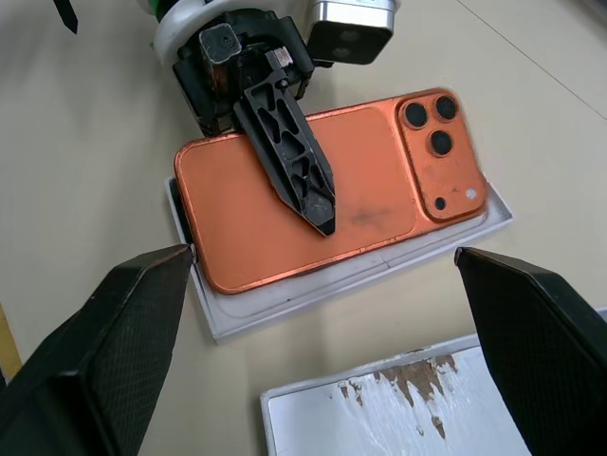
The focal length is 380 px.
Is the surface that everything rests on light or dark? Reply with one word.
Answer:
Light
the depth at the white box near 285,306 (centimetres)? Return JSON.
Answer:
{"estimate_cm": 19.8}
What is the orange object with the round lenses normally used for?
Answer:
It is used for making calls, sending messages and taking photos.
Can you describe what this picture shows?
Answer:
A black robot gripper is over an orange smartphone lying on a shallow white box, with a white lid with torn patches nearby and two dark gripper fingers at the edges.
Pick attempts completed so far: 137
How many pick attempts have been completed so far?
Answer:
137 pick attempts
